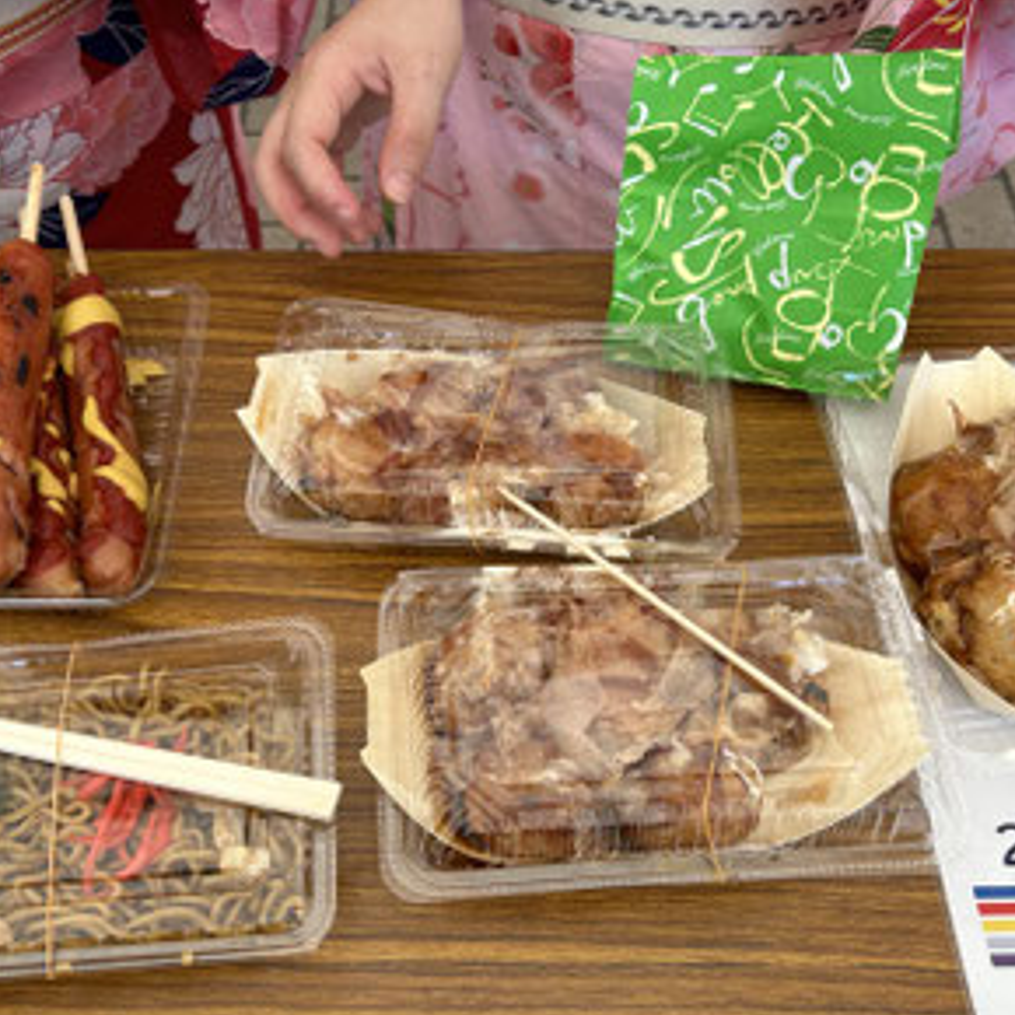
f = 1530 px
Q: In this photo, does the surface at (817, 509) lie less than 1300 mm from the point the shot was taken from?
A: yes
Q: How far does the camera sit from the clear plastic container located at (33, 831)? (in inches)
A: Roughly 18.9 in from the viewpoint.
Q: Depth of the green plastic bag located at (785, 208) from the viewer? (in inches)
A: Depth: 22.6 in.
